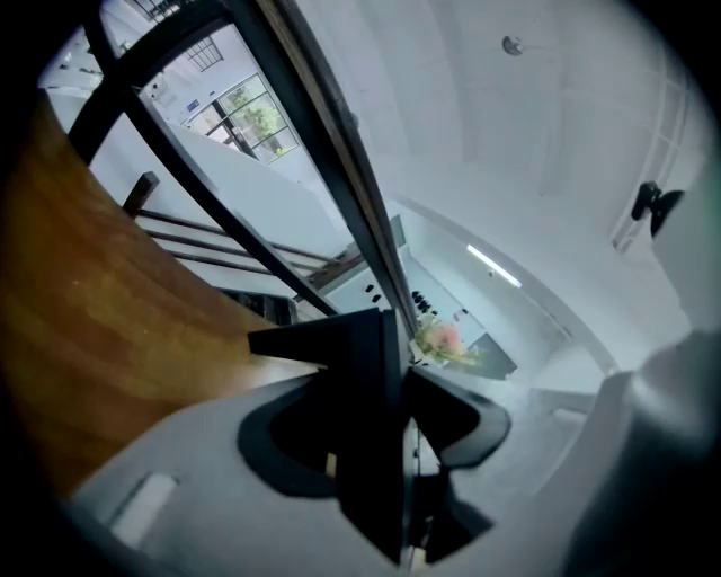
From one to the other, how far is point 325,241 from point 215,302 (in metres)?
2.247

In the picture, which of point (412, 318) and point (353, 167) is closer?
point (353, 167)

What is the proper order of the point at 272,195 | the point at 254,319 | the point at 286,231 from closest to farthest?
1. the point at 254,319
2. the point at 272,195
3. the point at 286,231

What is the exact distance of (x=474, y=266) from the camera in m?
3.482

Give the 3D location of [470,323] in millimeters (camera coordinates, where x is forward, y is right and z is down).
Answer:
(3716, 2559, 886)

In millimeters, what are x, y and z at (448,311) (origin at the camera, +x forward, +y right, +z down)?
(4025, 2117, 606)

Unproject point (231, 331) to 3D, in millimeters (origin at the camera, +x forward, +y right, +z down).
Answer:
(228, -215, 71)

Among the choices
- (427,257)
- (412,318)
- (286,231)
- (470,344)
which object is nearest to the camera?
(412,318)

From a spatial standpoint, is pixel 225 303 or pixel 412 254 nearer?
pixel 225 303

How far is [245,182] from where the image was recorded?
1214mm

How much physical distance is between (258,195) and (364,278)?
375.0 cm

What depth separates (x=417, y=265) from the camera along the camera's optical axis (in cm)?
494.5

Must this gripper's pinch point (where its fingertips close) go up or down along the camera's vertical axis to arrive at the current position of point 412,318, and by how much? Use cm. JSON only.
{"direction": "down", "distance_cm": 10.8}

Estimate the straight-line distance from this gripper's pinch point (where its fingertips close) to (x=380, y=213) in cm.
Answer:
35.4

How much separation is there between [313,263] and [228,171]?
1.598 m

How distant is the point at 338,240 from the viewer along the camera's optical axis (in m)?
2.525

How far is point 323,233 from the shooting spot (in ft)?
7.355

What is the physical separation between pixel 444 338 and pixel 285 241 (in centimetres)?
202.0

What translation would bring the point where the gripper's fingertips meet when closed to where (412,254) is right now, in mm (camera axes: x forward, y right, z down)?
(5067, 1492, -1109)

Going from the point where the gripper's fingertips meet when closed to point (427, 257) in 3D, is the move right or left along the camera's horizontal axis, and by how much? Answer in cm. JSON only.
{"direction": "right", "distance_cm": 181.6}

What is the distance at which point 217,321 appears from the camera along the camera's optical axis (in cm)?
21.1

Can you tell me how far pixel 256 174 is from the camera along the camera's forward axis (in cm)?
124.2

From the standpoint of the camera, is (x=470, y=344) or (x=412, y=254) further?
(x=412, y=254)

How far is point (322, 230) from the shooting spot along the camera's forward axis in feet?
7.197

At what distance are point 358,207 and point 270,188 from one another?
1.616 m

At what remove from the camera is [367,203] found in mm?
348

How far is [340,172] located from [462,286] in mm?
4469
